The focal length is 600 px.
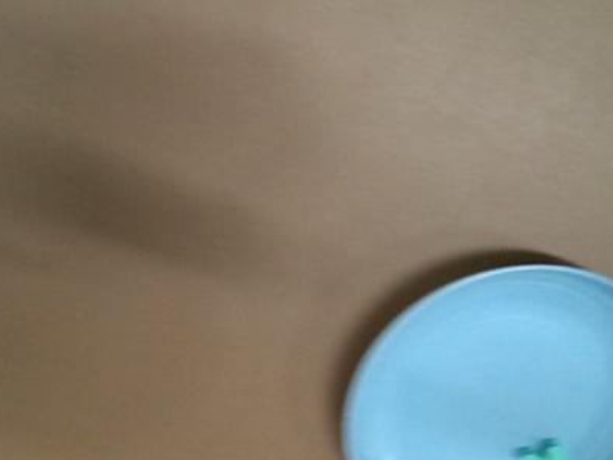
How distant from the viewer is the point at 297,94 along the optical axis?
0.315 metres

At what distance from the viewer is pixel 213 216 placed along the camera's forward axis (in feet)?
1.080

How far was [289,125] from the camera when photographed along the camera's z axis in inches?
12.55

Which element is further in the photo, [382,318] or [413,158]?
[382,318]

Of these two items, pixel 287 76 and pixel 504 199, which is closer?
pixel 287 76

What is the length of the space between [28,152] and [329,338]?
19.7cm

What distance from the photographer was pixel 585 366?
360 mm

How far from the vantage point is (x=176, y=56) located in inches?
12.06

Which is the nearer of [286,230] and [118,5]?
[118,5]

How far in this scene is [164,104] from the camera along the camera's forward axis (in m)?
0.312

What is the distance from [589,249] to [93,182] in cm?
27.9

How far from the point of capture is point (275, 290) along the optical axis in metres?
0.342

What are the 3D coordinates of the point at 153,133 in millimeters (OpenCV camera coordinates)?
(-81, -51, 316)

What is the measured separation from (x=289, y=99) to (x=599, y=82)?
0.529 ft

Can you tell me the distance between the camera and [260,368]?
1.164 feet

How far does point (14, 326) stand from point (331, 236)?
0.633ft

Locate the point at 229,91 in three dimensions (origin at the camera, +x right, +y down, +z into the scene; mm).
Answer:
(-40, -71, 313)
